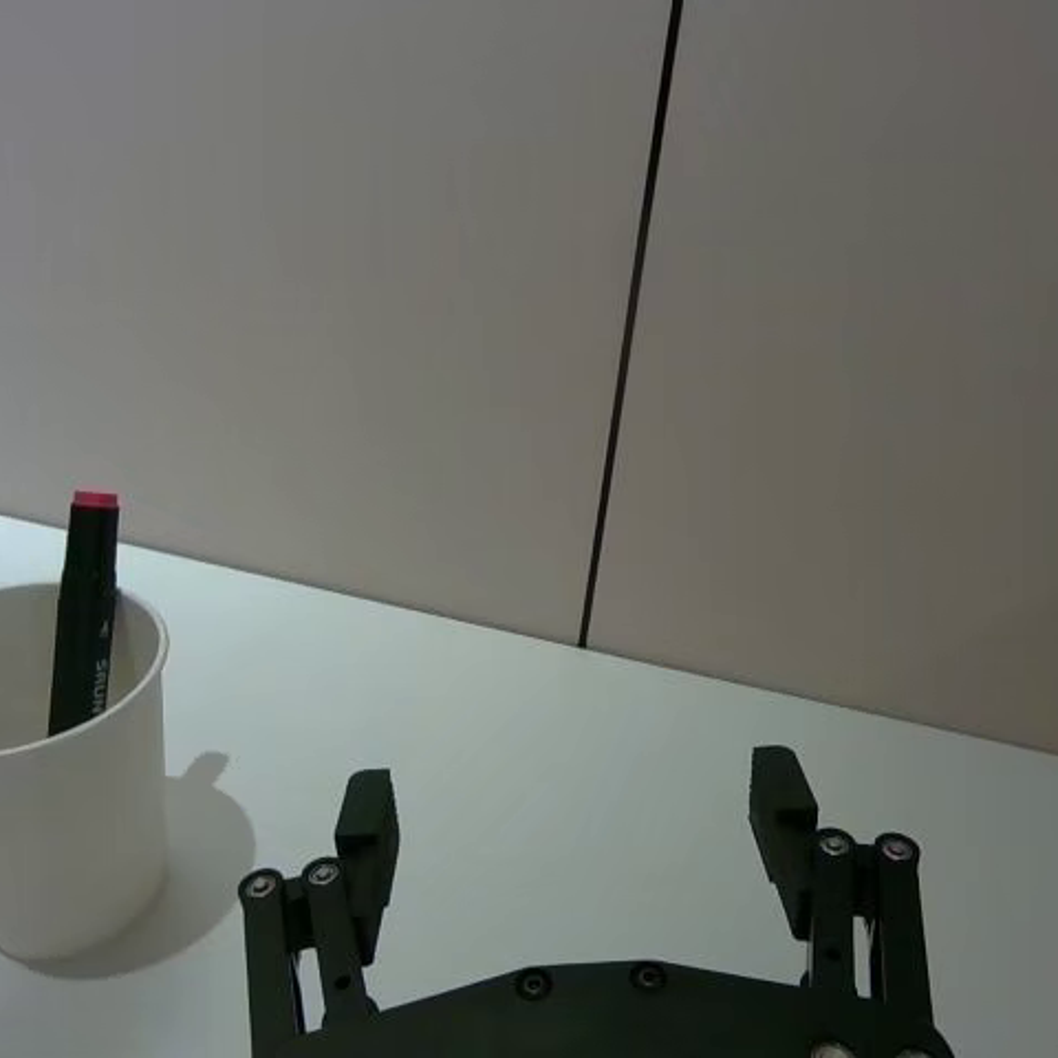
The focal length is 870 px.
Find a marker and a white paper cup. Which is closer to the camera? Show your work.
Marker: at (89, 560), depth ≈ 30.2 cm
White paper cup: at (45, 827), depth ≈ 26.6 cm
Compare the depths: 26.6 < 30.2
Closer: white paper cup
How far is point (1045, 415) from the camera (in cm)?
37.7
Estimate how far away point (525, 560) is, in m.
0.486
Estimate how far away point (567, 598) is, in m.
0.490
